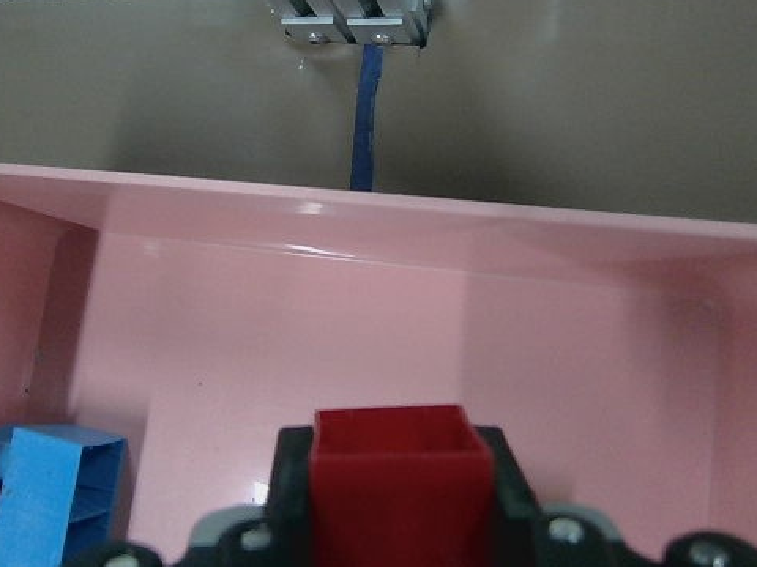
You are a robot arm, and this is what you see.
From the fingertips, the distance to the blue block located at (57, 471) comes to 20.7 centimetres.
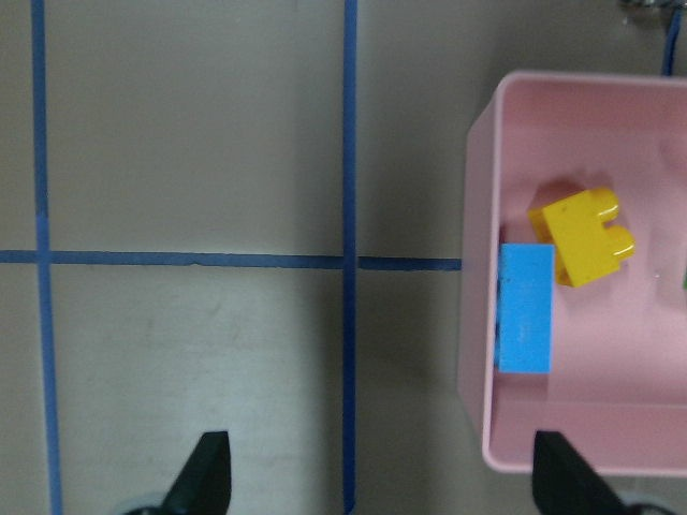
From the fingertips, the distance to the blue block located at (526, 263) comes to 24.5 centimetres.
